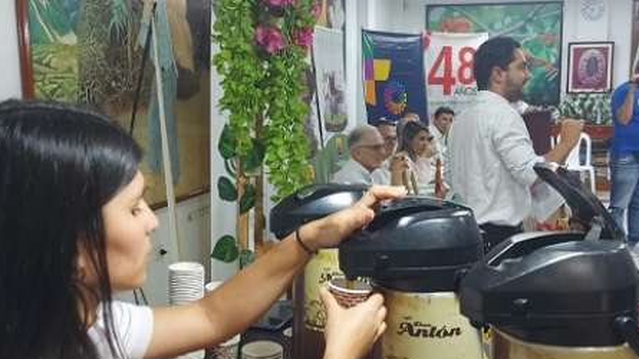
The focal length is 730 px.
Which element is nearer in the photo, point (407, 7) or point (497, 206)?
point (497, 206)

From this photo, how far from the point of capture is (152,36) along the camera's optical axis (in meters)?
2.59

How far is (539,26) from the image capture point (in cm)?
936

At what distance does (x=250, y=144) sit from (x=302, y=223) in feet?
2.52

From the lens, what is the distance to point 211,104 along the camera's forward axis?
3.01 meters

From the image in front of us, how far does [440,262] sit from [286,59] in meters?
1.12

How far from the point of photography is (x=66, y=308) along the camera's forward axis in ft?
2.40

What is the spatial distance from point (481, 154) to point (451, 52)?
5278mm

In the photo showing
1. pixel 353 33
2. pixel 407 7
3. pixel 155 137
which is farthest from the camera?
pixel 407 7

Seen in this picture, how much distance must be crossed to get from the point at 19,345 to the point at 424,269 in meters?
0.47

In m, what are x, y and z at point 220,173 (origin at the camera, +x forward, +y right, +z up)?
(3.14, -0.42, 0.03)

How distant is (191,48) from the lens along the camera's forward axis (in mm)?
2949

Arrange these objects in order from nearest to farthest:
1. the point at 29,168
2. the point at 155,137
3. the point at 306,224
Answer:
1. the point at 29,168
2. the point at 306,224
3. the point at 155,137

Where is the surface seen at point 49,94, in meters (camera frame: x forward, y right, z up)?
(2.12, -0.77, 0.24)

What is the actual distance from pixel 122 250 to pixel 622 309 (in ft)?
1.75

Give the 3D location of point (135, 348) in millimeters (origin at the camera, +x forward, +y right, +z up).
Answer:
(1101, -275, -253)

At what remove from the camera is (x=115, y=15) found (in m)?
2.41

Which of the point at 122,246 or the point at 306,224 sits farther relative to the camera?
the point at 306,224

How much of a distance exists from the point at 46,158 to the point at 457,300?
0.52m

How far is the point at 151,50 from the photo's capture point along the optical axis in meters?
2.63

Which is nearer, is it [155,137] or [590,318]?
[590,318]

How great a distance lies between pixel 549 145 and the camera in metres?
7.49

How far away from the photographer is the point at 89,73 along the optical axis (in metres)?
2.29
